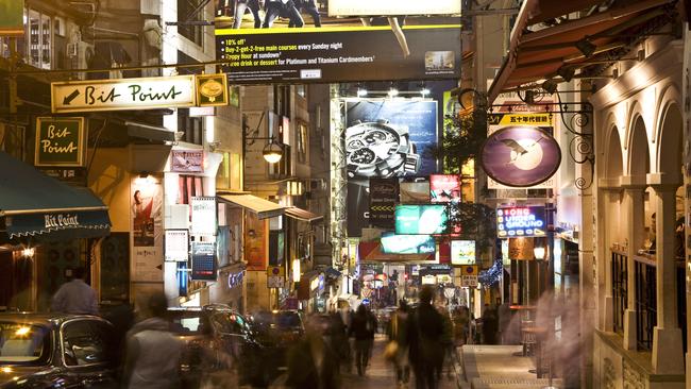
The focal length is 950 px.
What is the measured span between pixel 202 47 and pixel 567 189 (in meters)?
15.3

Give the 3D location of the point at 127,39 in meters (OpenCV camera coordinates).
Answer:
(-5.72, -4.05, 25.02)

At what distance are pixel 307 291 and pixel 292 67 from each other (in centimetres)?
2742

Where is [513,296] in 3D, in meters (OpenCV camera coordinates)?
(6.05, 3.64, 34.28)

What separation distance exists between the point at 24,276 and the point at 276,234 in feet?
68.0

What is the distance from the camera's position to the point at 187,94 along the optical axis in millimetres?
16719

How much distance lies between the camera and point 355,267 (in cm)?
7262

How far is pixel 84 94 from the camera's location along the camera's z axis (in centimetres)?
1666

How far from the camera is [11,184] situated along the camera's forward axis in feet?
48.5

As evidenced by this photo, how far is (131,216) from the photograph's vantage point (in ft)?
79.2

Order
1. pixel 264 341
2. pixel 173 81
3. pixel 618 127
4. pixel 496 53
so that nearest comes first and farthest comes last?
pixel 618 127, pixel 173 81, pixel 264 341, pixel 496 53

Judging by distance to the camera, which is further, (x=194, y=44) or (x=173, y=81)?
(x=194, y=44)

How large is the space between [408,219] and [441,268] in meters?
21.4

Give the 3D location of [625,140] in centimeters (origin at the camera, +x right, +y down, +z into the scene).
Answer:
(388, -74, 1321)

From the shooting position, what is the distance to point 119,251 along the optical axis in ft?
79.6

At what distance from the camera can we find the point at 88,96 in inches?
657

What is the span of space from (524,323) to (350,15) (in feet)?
24.7

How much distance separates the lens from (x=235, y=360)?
17422 millimetres

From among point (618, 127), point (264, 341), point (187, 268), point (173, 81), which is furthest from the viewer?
point (187, 268)

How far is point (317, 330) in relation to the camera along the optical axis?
1252 centimetres

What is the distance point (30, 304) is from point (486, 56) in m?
25.8

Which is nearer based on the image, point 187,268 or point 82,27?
point 82,27
